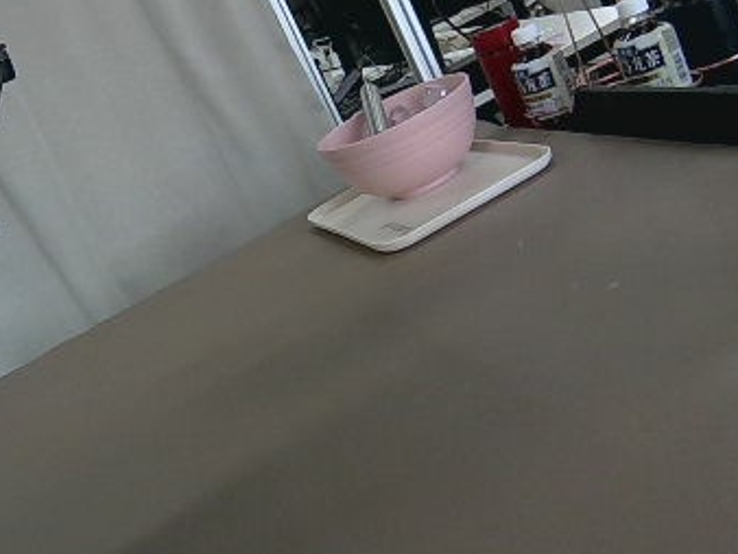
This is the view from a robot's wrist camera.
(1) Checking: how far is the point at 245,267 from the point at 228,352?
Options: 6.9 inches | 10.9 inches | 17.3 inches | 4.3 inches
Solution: 10.9 inches
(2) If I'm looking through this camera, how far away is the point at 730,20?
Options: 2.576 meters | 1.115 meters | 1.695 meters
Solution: 1.115 meters
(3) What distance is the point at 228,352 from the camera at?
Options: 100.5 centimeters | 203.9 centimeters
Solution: 100.5 centimeters
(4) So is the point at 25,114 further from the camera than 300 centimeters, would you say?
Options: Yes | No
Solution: No
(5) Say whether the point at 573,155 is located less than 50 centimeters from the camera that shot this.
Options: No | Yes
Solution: No
